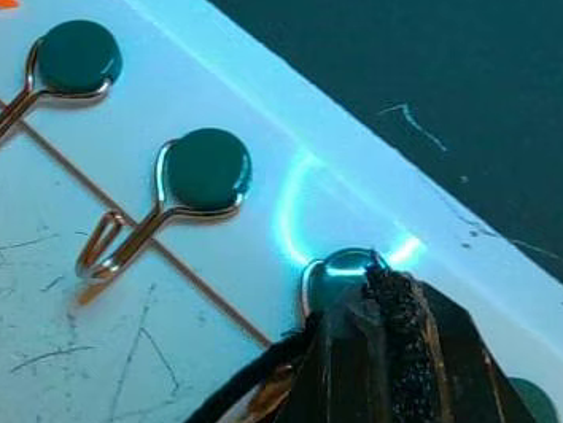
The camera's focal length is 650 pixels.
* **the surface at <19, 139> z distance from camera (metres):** 0.16
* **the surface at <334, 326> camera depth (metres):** 0.09
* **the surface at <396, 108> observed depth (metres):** 0.17
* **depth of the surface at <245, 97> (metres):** 0.17
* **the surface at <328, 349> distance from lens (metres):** 0.08
